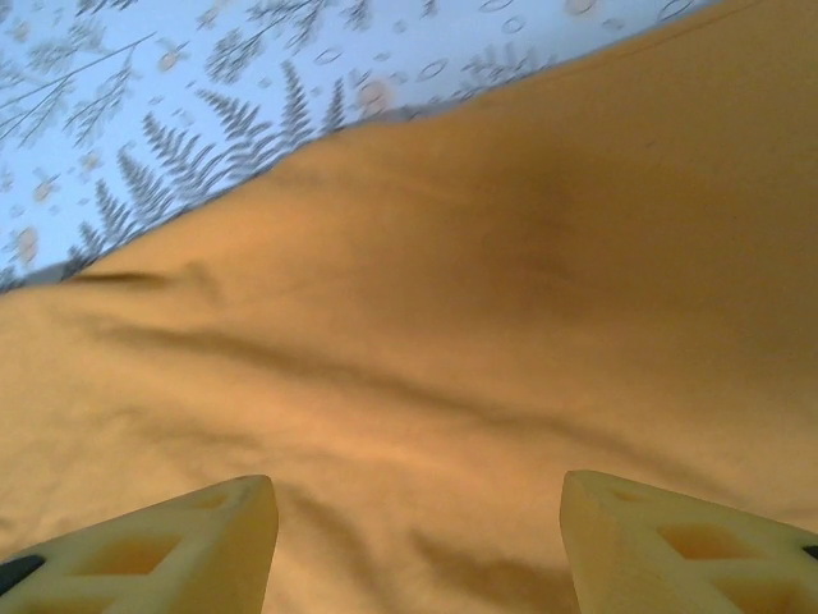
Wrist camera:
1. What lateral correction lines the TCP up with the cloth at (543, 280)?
right: 41 mm
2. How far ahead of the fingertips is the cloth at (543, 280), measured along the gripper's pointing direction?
77 mm
